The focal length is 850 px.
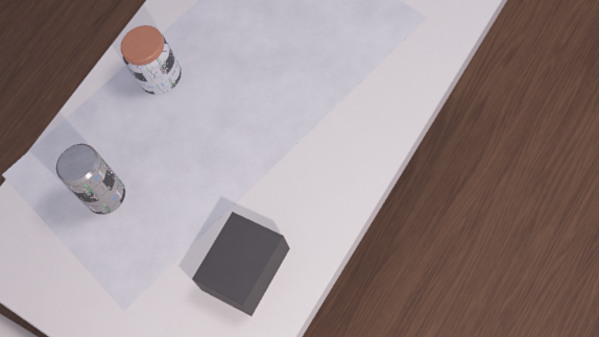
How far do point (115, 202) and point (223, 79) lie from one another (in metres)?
0.27

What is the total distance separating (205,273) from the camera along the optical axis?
1.20m

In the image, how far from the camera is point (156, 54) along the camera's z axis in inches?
52.27

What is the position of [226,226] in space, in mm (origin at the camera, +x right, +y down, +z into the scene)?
(-104, 84, 1228)

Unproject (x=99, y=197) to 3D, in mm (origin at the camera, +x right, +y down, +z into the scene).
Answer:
(-301, 44, 1279)

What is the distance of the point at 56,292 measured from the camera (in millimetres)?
1288

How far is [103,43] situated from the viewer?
2.53 meters

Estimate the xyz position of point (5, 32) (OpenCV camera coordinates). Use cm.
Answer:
(-91.5, -42.2, 261.9)

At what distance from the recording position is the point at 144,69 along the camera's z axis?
133.9 centimetres

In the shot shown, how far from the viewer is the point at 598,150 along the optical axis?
2113mm

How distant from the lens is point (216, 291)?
118.8 centimetres

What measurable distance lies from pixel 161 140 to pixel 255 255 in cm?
29.0

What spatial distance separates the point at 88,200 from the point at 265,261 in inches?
11.65

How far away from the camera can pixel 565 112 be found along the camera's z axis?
2173 millimetres

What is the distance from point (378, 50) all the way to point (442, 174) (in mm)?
838

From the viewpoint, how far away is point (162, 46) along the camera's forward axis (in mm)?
1335
